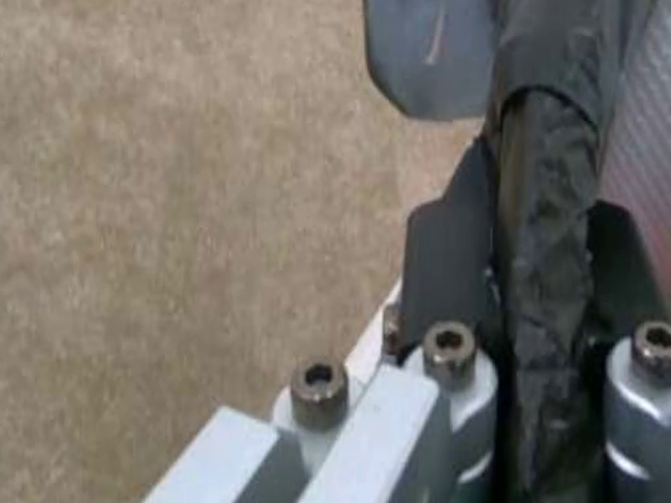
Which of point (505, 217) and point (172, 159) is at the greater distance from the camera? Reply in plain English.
I'd go with point (172, 159).
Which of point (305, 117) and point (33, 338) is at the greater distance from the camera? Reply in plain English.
I'd go with point (305, 117).
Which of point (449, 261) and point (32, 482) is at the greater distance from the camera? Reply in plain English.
I'd go with point (32, 482).
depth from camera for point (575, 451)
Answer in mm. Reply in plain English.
87 millimetres from the camera.
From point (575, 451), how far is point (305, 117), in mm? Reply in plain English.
My estimate is 595 millimetres.
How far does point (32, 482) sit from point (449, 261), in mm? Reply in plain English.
Somewhere around 456 millimetres.
